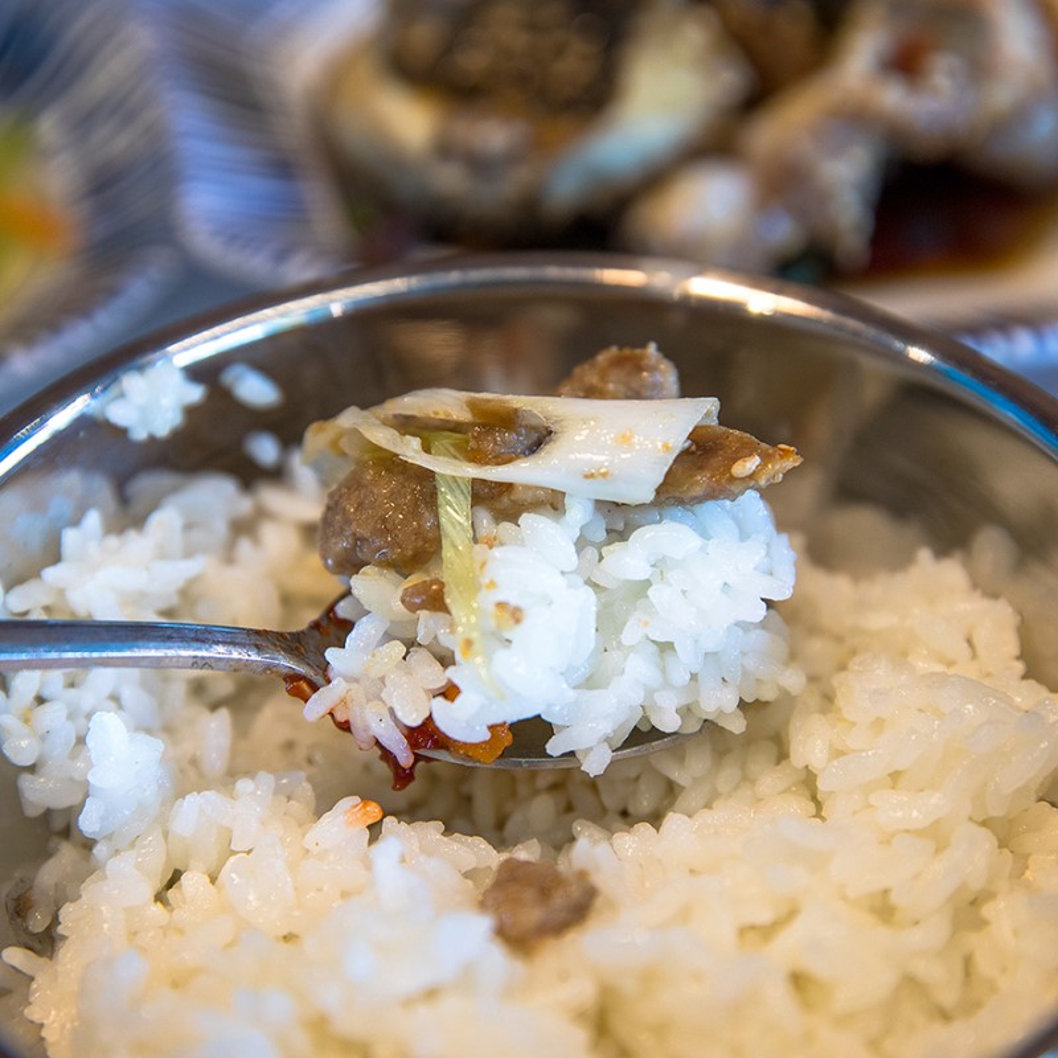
Query: What distance is there between the white rice at <579, 631> and the onion slice at <561, 460> in mm? Reply in plain English.
Result: It comes to 22 millimetres.
Query: How far does the camera sit from the onion slice at <561, 460> in mm? Reply in plain English.
Result: Estimated at 232 millimetres.
Query: distance from camera to the white rice at <579, 631> in mm? Reply in plain English.
Result: Roughly 228 millimetres from the viewpoint.
Query: Tell me the distance between point <929, 513> and point <520, 466>. Answer in mm. Reply in plain English.
Result: 71 millimetres
Query: Find the distance between point <520, 466> and the camera. Answer in mm. Reply in plain English.
Result: Roughly 232 millimetres from the viewpoint.
Query: How far back from the lens is point <173, 579> in mm? Reply in plain English.
Result: Around 255 millimetres.
Query: Find the distance between point <148, 791> and the camera. Answer in mm. Reply in plain English.
Result: Maybe 238 millimetres.
